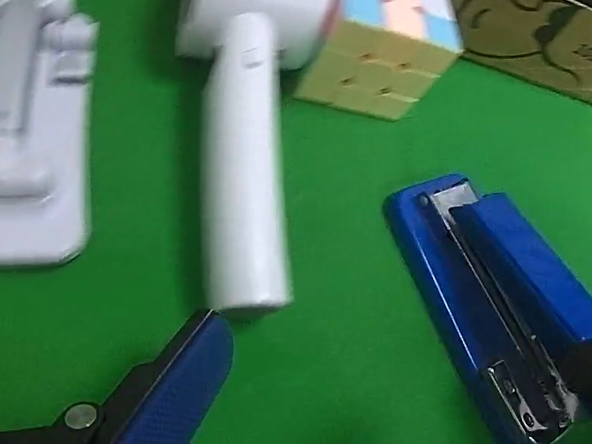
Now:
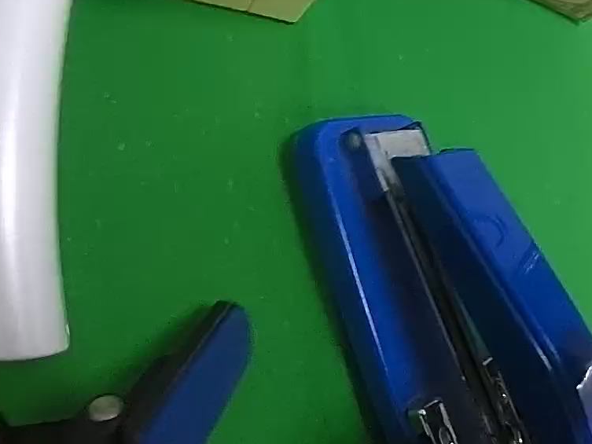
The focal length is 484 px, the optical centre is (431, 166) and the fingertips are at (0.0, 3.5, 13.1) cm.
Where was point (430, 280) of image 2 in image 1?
[488, 287]
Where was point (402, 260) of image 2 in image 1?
[467, 275]
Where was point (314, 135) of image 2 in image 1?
[399, 196]
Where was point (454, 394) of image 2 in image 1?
[513, 358]
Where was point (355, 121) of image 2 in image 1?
[426, 185]
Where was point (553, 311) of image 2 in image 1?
[579, 310]
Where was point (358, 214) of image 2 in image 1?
[433, 246]
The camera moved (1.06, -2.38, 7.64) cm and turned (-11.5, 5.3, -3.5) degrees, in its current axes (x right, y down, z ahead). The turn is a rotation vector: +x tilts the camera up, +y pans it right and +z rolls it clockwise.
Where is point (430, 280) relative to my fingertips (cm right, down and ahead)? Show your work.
In image 1: (488, 287)
Lens distortion: small
With the camera's turn undone = (488, 287) rotated by (11.5, -5.3, 3.5) degrees = (438, 189)
Parallax in y = 189 - 280 = -91 px
Pixels from centre = 189 - 166 = 23 px
Depth = (focal length * move down - pixels from centre * move ahead) / parallax = (484 * (-2.38) - 23 * 7.64) / (-91) = (-1151.92 - 175.72) / (-91) = -1327.64 / (-91) = 14.6 cm
Right of the camera = (x - centre x) * depth / focal length = (430 - 431) * 14.6 / 484 = 0.0 cm
Down from the camera = (y - centre y) * depth / focal length = (280 - 166) * 14.6 / 484 = 3.4 cm
From the fingertips = (right, down, depth) - fingertips = (0.0, 3.4, 14.6) - (0.0, 3.5, 13.1) = (0.0, -0.1, 1.5) cm
Between the fingers? maybe
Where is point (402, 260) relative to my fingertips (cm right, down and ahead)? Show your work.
In image 1: (467, 275)
Lens distortion: small
With the camera's turn undone = (467, 275) rotated by (11.5, -5.3, 3.5) degrees = (418, 177)
Parallax in y = 177 - 260 = -83 px
Pixels from centre = 177 - 166 = 11 px
Depth = (focal length * move down - pixels from centre * move ahead) / parallax = (484 * (-2.38) - 11 * 7.64) / (-83) = (-1151.92 - 84.04) / (-83) = -1235.96 / (-83) = 14.9 cm
Right of the camera = (x - centre x) * depth / focal length = (402 - 431) * 14.9 / 484 = -0.9 cm
Down from the camera = (y - centre y) * depth / focal length = (260 - 166) * 14.9 / 484 = 2.9 cm
From the fingertips = (right, down, depth) - fingertips = (-0.9, 2.9, 14.9) - (0.0, 3.5, 13.1) = (-0.9, -0.6, 1.8) cm
Between the fingers? no
